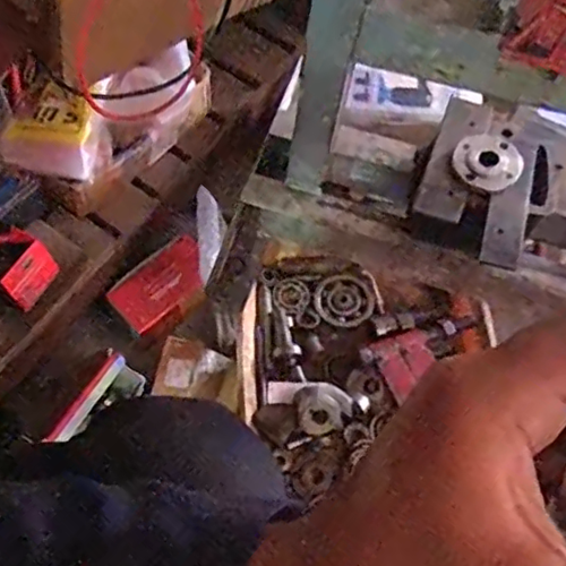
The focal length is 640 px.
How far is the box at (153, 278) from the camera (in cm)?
75.7
